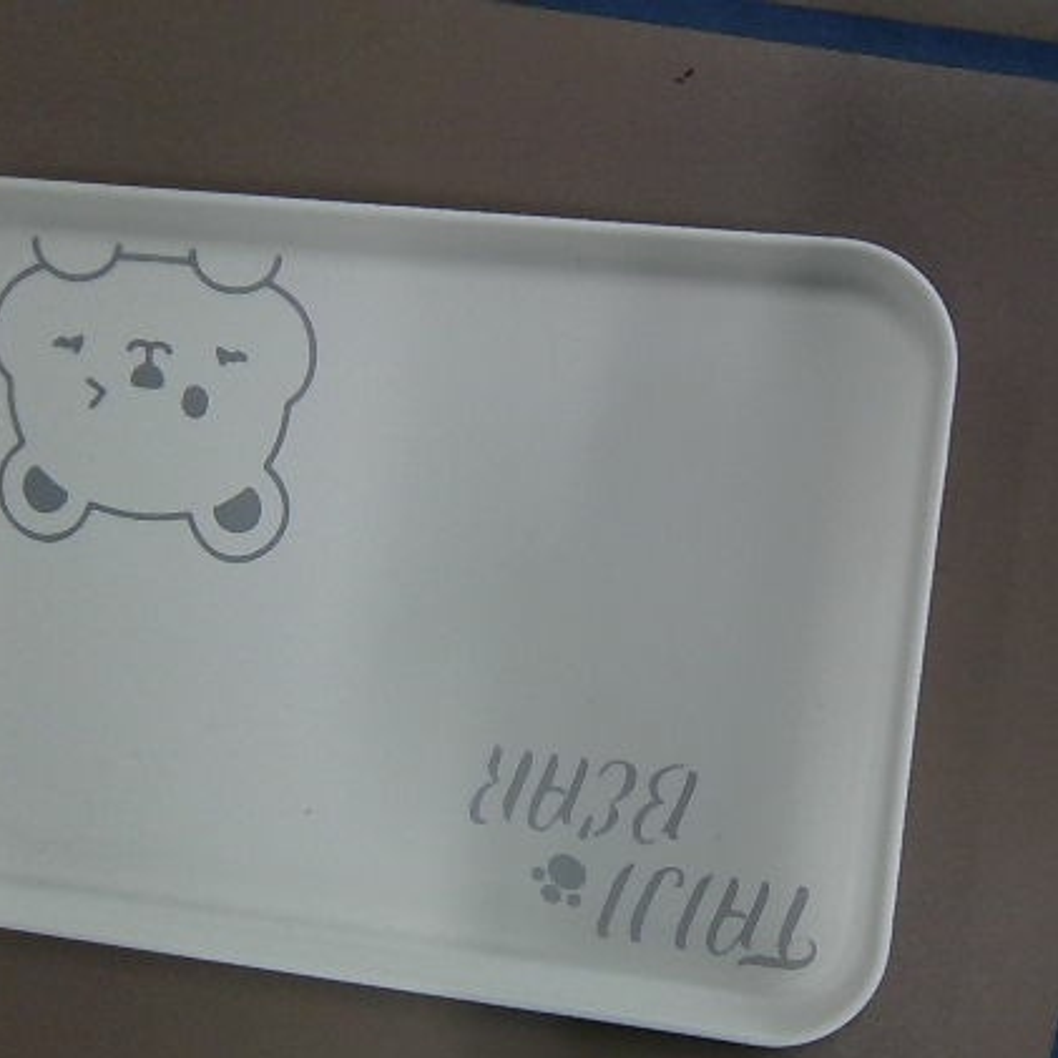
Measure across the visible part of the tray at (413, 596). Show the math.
Actual span ~ 22.3 cm
Edges: (377, 983), (434, 213)
Span in pixels = sqrt((434 - 377)**2 + (983 - 213)**2) = 772 px
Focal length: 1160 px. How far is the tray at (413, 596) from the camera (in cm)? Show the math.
Distance from the camera = focal length * actual span / span in pixels = 1160 * 22.3 / 772 = 33.5 cm
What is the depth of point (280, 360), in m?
0.339
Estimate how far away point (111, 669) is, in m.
0.352
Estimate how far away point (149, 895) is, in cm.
35.4
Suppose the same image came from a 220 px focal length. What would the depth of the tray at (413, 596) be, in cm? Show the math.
Distance from the camera = focal length * actual span / span in pixels = 220 * 22.3 / 772 = 6.4 cm
